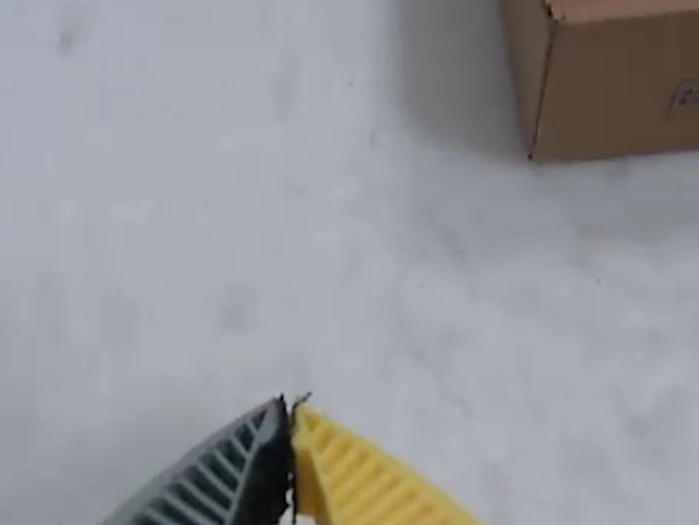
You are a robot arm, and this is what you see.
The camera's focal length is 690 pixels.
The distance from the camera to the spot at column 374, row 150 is 21.0 centimeters.
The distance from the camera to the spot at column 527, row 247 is 18.7 centimeters.
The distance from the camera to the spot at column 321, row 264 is 19.2 centimeters.
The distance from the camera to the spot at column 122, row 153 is 22.4 centimeters.
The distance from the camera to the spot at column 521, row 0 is 19.6 centimeters.
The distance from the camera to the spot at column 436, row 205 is 19.7 centimeters.
